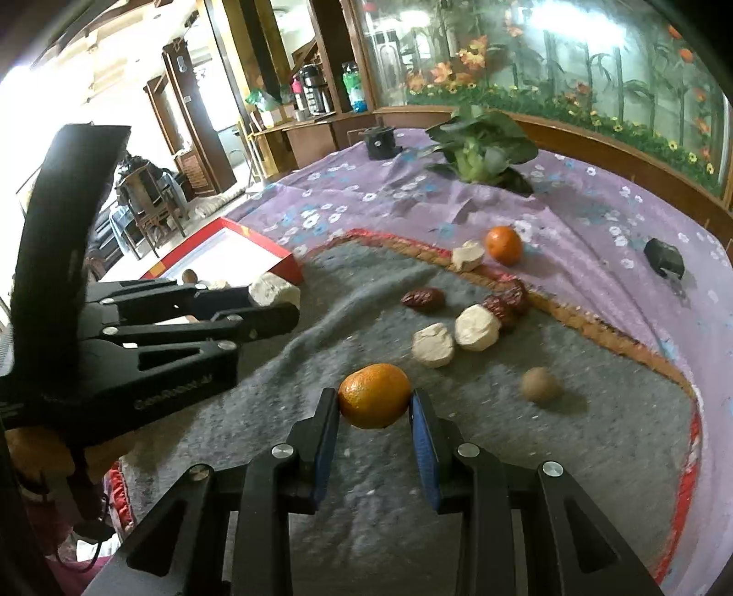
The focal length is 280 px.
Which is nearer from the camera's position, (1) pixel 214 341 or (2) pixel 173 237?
(1) pixel 214 341

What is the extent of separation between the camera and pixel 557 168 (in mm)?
365

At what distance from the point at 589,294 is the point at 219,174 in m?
4.001

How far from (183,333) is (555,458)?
0.649 ft

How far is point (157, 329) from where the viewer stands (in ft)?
0.300

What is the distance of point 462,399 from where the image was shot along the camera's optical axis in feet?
0.529

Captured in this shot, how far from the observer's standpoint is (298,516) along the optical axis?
130mm

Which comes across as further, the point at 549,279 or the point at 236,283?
the point at 236,283

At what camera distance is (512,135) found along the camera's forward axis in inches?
10.28

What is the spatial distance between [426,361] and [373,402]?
70 millimetres

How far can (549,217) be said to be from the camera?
0.253 m

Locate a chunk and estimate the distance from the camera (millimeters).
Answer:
(468, 256), 212 millimeters

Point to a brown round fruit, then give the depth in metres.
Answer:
(541, 385), 0.137 metres

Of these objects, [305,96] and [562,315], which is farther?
[305,96]

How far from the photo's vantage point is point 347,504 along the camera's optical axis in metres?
0.132

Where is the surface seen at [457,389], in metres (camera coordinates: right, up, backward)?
(0.055, -0.039, -0.166)

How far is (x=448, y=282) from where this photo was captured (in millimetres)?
219

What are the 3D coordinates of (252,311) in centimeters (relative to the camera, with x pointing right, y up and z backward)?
(-6.1, 0.8, -13.8)

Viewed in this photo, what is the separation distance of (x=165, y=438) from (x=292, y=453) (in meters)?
0.182
